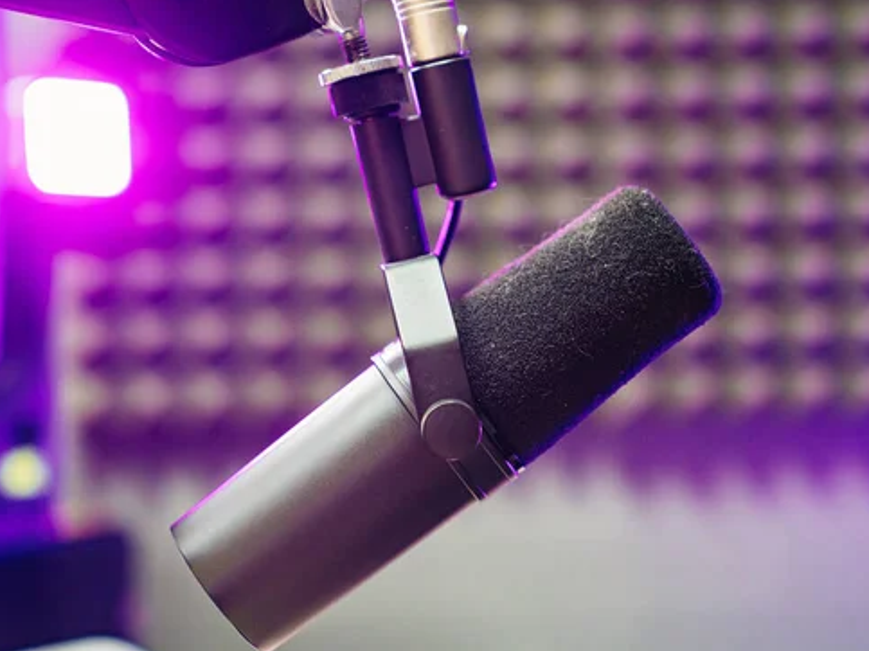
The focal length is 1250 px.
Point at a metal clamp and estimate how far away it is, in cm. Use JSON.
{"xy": [434, 356], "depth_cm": 38.3}
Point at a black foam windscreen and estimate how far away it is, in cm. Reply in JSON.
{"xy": [582, 317], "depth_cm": 39.6}
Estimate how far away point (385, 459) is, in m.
0.39
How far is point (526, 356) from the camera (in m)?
0.39
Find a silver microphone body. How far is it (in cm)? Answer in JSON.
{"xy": [321, 508], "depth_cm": 39.1}
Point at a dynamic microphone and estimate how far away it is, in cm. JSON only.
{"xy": [378, 436], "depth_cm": 39.3}
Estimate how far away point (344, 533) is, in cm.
39.1
